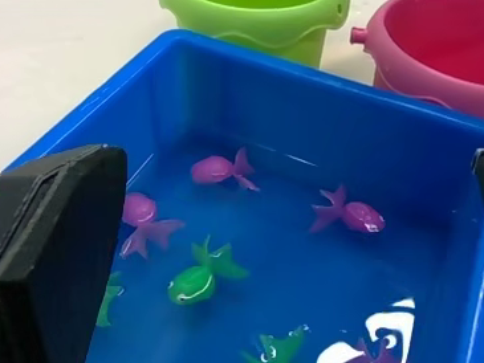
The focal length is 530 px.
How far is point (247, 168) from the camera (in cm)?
31.6
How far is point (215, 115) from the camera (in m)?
0.317
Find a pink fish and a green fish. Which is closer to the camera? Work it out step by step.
Pink fish: pixel (139, 208), depth ≈ 27.8 cm
Green fish: pixel (192, 286), depth ≈ 24.5 cm
Compare the depths: 24.5 < 27.8
Closer: green fish
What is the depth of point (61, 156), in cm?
8.2
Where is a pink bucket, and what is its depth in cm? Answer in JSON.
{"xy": [479, 54], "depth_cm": 35.2}
